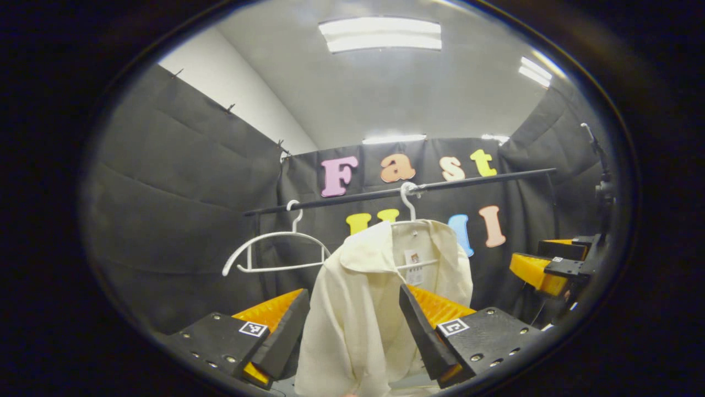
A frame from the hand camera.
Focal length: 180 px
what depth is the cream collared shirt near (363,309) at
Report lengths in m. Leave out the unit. 0.23
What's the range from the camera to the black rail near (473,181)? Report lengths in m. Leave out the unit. 0.34
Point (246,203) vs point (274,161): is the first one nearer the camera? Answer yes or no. yes
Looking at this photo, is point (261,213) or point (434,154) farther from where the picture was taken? point (434,154)
